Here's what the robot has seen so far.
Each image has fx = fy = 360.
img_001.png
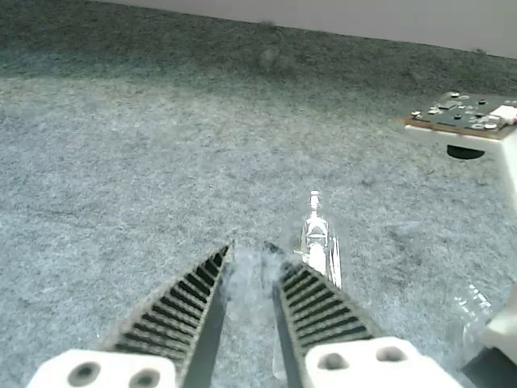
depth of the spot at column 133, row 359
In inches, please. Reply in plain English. From the viewpoint of this photo, the spot at column 133, row 359 is 2.9 inches away.
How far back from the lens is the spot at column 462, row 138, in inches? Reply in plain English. Along the camera's viewing axis, the spot at column 462, row 138 is 5.7 inches out.
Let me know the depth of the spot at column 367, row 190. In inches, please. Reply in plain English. From where the picture was taken, the spot at column 367, row 190 is about 11.0 inches away.
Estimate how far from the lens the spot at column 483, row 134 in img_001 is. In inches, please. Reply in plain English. Looking through the camera, the spot at column 483, row 134 in img_001 is about 5.6 inches away.
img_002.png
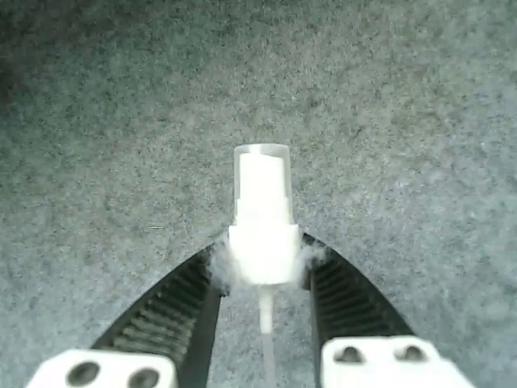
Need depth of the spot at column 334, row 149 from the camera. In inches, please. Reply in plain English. The range from the camera to the spot at column 334, row 149 is 7.8 inches.
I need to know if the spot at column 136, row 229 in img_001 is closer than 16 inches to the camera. yes
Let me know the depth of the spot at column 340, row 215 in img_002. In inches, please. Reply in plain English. The spot at column 340, row 215 in img_002 is at a depth of 7.9 inches.
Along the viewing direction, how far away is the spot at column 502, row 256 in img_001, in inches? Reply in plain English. The range from the camera to the spot at column 502, row 256 in img_001 is 9.9 inches.
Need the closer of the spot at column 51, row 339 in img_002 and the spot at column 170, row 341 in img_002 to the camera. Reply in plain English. Comparing how far the spot at column 51, row 339 in img_002 and the spot at column 170, row 341 in img_002 are from the camera, the nearer is the spot at column 170, row 341 in img_002.
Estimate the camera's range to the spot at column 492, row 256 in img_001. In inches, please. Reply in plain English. The depth of the spot at column 492, row 256 in img_001 is 9.9 inches.
